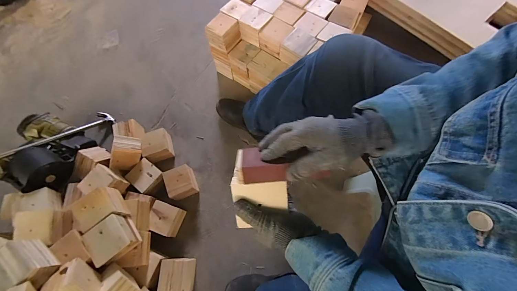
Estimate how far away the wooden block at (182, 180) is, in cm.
88.5
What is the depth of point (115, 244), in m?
0.630
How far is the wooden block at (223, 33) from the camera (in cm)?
93.2
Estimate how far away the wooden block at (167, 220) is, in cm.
83.8
